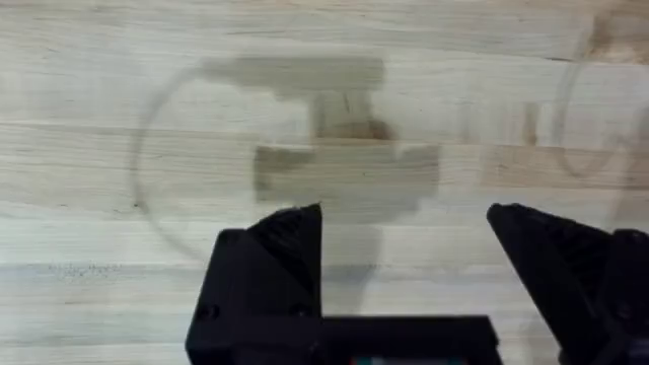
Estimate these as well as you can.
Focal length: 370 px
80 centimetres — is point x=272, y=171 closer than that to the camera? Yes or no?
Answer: yes
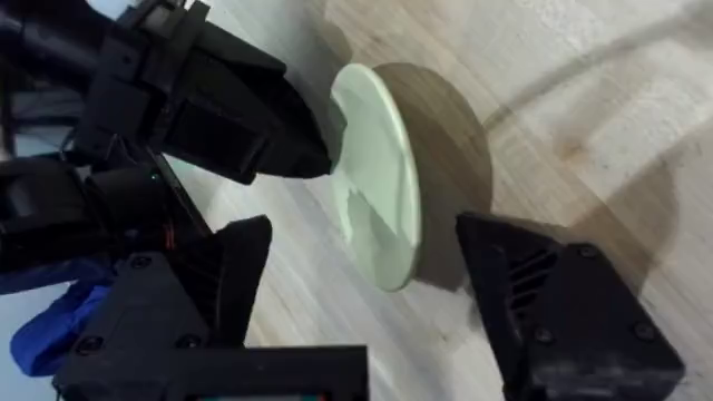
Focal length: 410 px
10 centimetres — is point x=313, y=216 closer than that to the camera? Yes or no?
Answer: no
